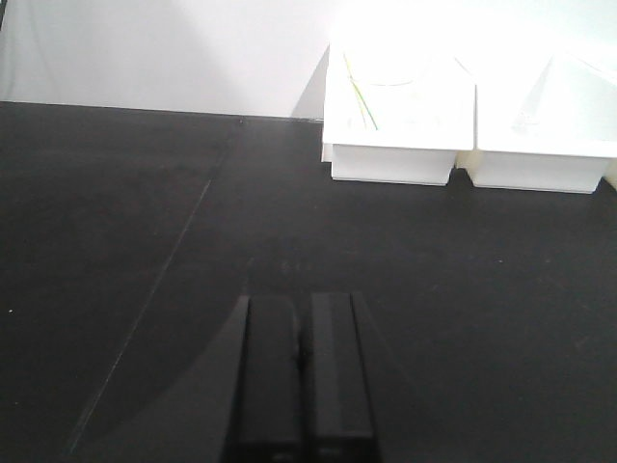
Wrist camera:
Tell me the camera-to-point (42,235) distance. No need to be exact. 42 cm.
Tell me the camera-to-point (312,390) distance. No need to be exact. 8 cm.
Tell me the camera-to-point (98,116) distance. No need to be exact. 69 cm.
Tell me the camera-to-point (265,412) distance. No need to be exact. 8 cm.
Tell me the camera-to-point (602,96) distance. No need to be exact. 54 cm.
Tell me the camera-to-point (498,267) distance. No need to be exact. 40 cm.
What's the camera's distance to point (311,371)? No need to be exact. 9 cm.
